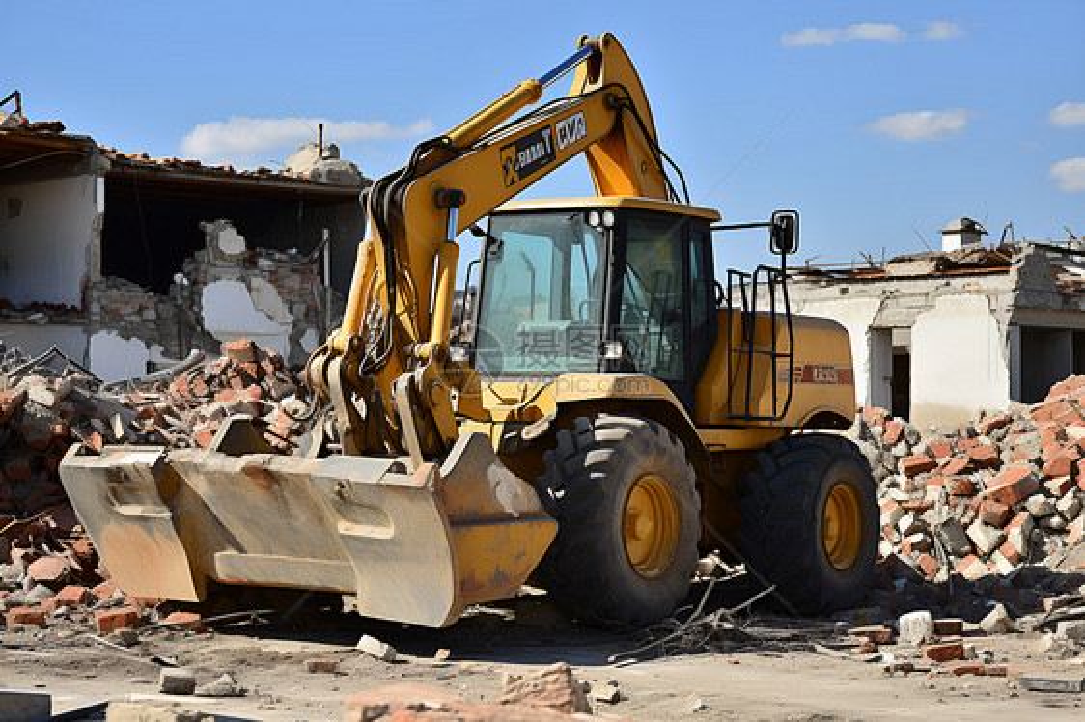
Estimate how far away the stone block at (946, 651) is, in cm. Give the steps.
Edge pixels: (923, 655), (964, 650)
Actual size ≈ 24.7 cm
Size in the image = sqrt((964 - 923)^2 + (655 - 650)^2) = 41 px
Focal length ≈ 1370 px
Depth = focal length * actual size / size in the image = 1370 * 24.7 / 41 = 825.3 cm
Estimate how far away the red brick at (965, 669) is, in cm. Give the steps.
Edge pixels: (949, 669), (985, 668)
Actual size ≈ 20.6 cm
Size in the image = sqrt((985 - 949)^2 + (669 - 668)^2) = 36 px
Depth = focal length * actual size / size in the image = 1370 * 20.6 / 36 = 783.9 cm
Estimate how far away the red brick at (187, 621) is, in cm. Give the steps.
Edge pixels: (161, 622), (208, 628)
Actual size ≈ 29.9 cm
Size in the image = sqrt((208 - 161)^2 + (628 - 622)^2) = 47 px
Depth = focal length * actual size / size in the image = 1370 * 29.9 / 47 = 871.6 cm
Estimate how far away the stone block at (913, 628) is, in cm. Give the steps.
Edge pixels: (896, 627), (934, 627)
Actual size ≈ 24.7 cm
Size in the image = 934 - 896 = 38 px
Depth = focal length * actual size / size in the image = 1370 * 24.7 / 38 = 890.5 cm
